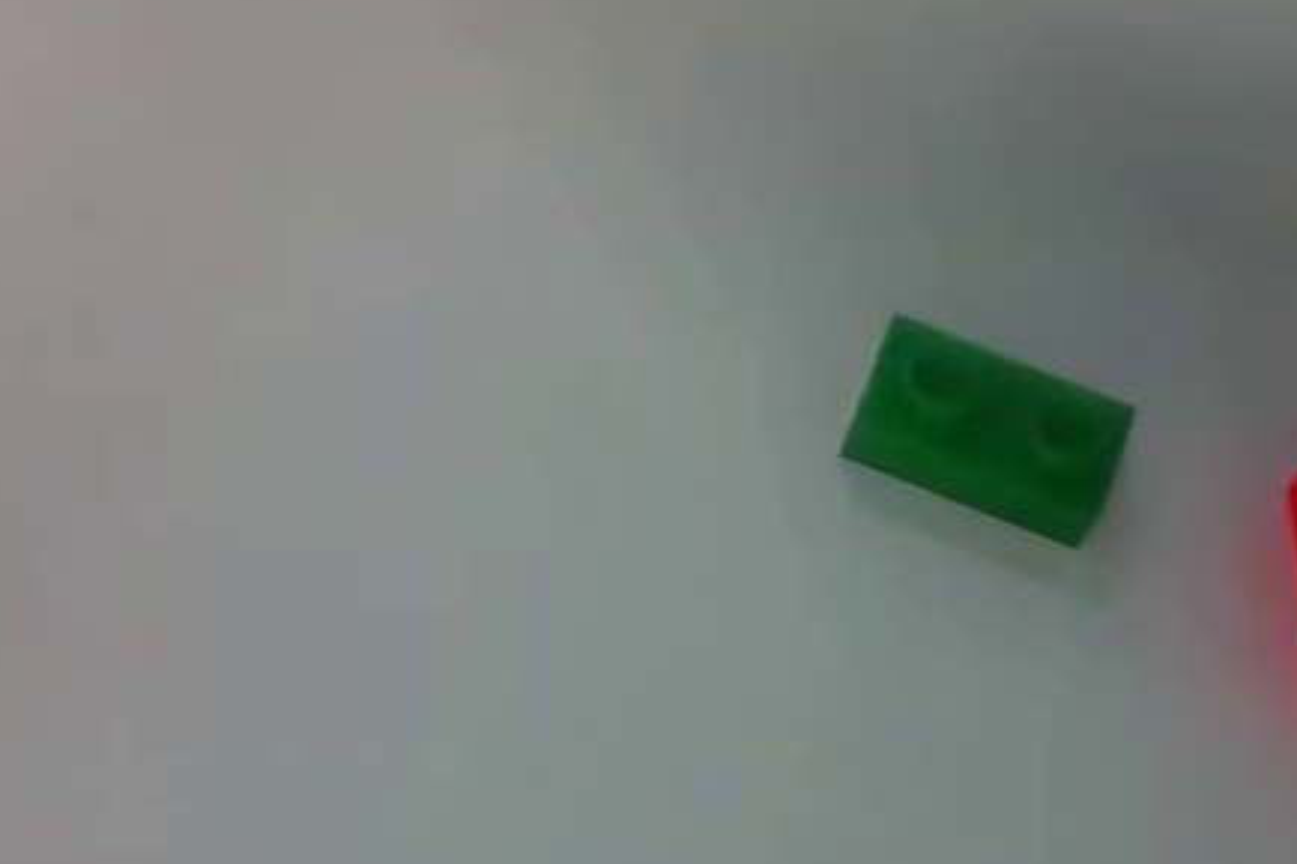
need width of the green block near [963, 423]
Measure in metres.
0.02 meters
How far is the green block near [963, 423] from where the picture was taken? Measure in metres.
0.21 meters
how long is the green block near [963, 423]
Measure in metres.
0.03 meters
